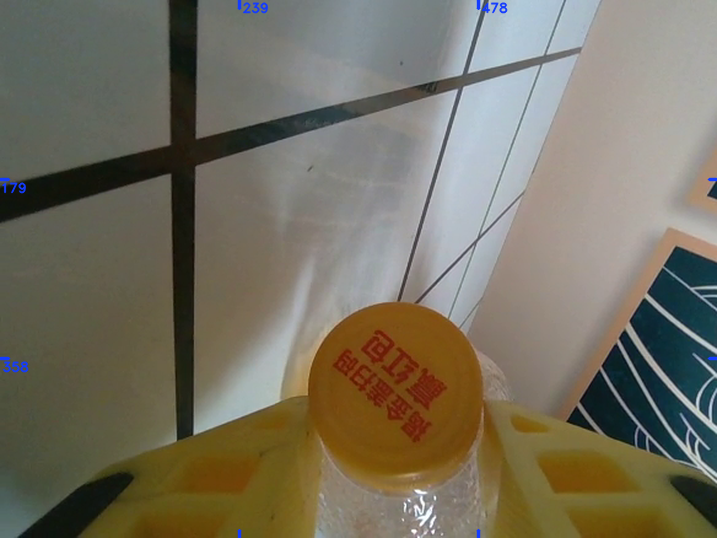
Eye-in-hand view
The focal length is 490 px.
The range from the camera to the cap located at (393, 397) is 8.6 centimeters.
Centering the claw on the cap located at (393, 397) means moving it 0.1 centimeters left and 1.0 centimeters up.
